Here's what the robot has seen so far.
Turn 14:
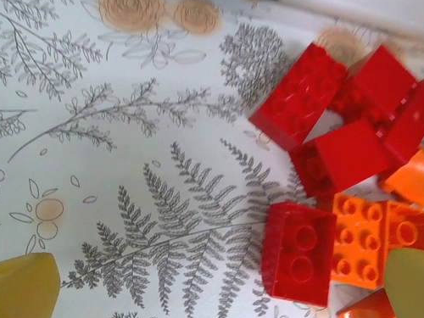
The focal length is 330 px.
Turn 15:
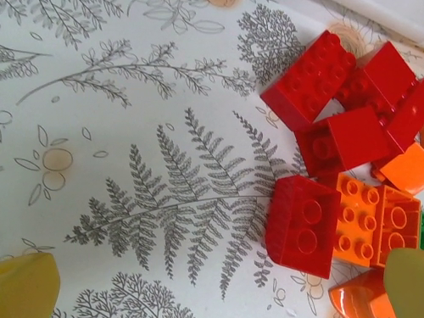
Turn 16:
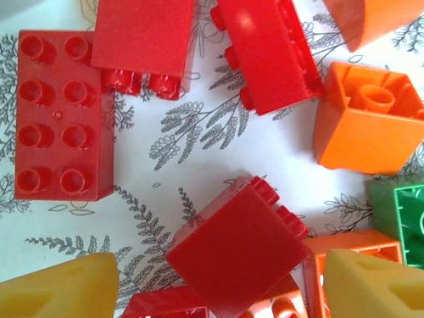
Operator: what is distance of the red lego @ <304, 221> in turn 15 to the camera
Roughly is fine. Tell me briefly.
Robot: Estimated at 7 inches.
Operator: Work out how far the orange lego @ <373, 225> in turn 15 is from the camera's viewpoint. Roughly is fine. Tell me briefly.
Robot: About 8 inches.
